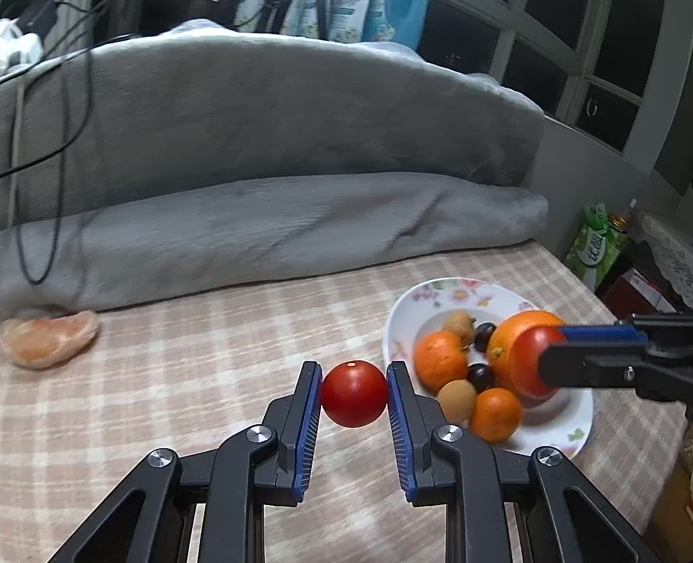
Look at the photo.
Which is more close to camera, the spot at pixel <625, 200> or the spot at pixel <138, 154>? Answer in a sentence.
Of the spot at pixel <138, 154> and the spot at pixel <625, 200>, the one nearer the lens is the spot at pixel <138, 154>.

Which is the more distant of the spot at pixel <348, 452> and the spot at pixel <604, 83>? Answer in a sentence.
Looking at the spot at pixel <348, 452> and the spot at pixel <604, 83>, the one further back is the spot at pixel <604, 83>.

Which has the larger distance to the camera, the spot at pixel <289, 463> or the spot at pixel <332, 359>? Answer in a sentence.
Of the two, the spot at pixel <289, 463> and the spot at pixel <332, 359>, the farther is the spot at pixel <332, 359>.

Depth of the spot at pixel <445, 483> from the viewer? Use inches. Answer in a sentence.
From where the picture was taken, the spot at pixel <445, 483> is about 2.5 inches away.

